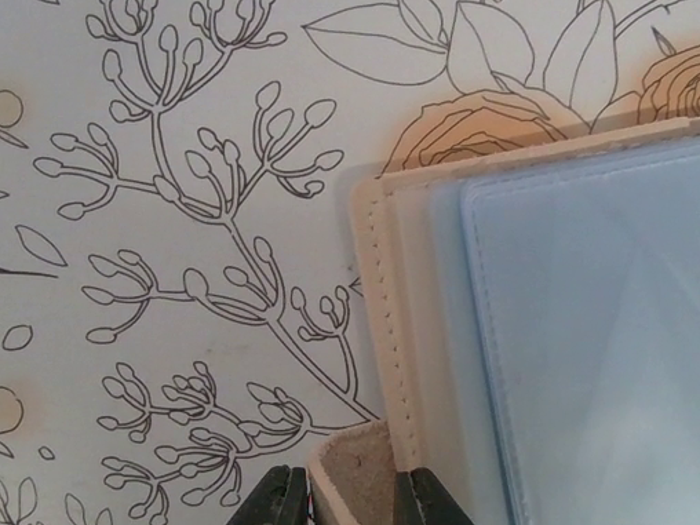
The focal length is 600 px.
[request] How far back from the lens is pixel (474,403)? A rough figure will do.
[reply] Maybe 10 cm.
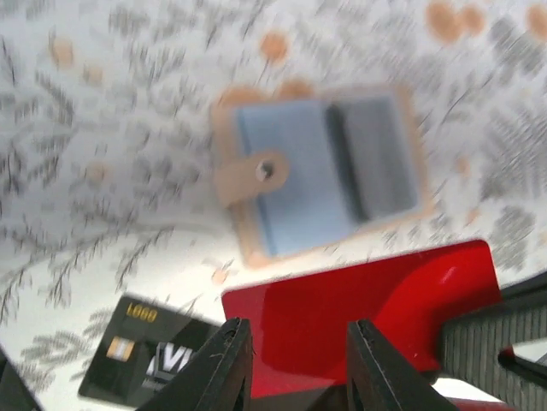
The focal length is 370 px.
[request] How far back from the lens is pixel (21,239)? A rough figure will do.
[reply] Maybe 19 cm.
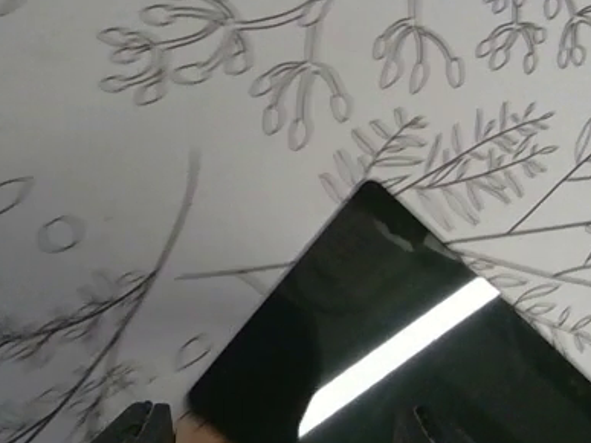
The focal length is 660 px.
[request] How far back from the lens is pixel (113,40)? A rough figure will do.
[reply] Maybe 11 cm.
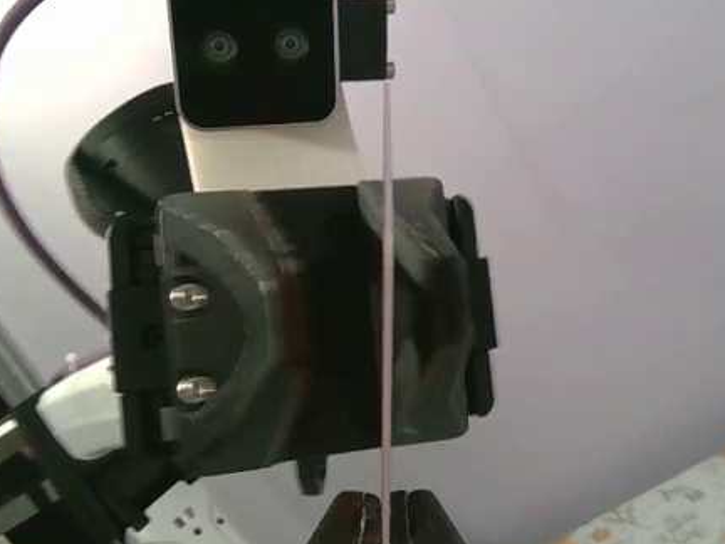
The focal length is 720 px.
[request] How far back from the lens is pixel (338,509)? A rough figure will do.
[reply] Maybe 8 cm.
